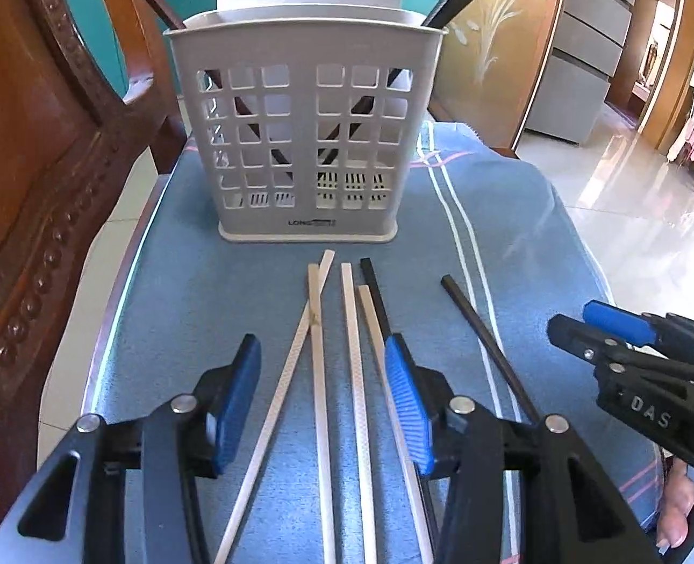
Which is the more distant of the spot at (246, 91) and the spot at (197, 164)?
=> The spot at (197, 164).
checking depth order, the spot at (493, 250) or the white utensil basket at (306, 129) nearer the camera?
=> The white utensil basket at (306, 129).
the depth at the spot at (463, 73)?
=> 40.4 inches.
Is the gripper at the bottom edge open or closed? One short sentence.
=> The gripper is open.
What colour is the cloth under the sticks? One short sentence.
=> The cloth is blue.
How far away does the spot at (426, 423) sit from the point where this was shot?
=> 2.8 inches.
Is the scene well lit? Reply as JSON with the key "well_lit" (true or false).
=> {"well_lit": true}
